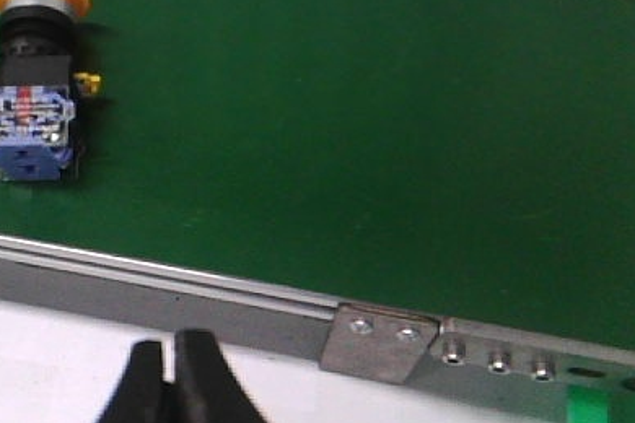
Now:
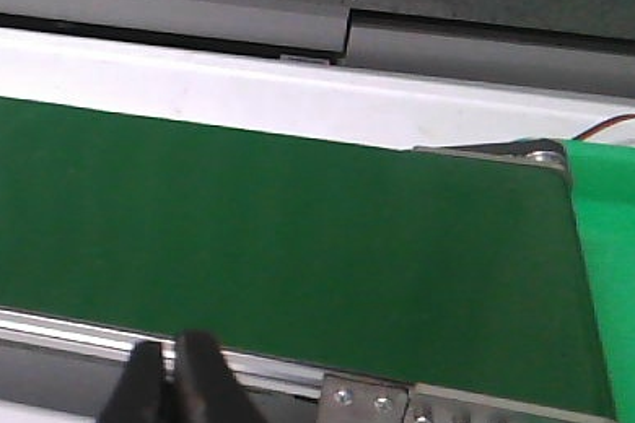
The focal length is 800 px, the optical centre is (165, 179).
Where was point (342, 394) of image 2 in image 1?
[360, 323]
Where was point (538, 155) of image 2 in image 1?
out of view
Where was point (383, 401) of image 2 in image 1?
[408, 332]
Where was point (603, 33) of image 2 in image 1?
out of view
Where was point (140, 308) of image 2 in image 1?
[117, 222]
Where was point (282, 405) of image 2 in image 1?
[288, 323]
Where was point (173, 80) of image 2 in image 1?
out of view
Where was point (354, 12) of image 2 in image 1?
out of view
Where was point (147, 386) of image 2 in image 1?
on the gripper
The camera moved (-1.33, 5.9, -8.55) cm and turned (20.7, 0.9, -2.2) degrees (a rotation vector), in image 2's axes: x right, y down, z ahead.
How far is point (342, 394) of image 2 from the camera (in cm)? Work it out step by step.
Same point in image 1: (360, 323)
Lens distortion: small
Without the rotation = (360, 323) rotated by (-20.7, -0.9, 2.2) degrees = (362, 665)
Shift in y = 665 − 394 = 271 px
Pixels from centre = 665 − 179 = 486 px
Depth = (focal length × move down − pixels from centre × move ahead) / shift = (800 × 5.9 − 486 × (-8.55)) / 271 = (4720 − (-4155.3)) / 271 = 8875.3 / 271 = 32.8 cm
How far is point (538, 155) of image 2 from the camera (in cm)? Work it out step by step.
Same point in image 1: out of view, so can't triangulate
Depth by eye ≈ 42.1 cm
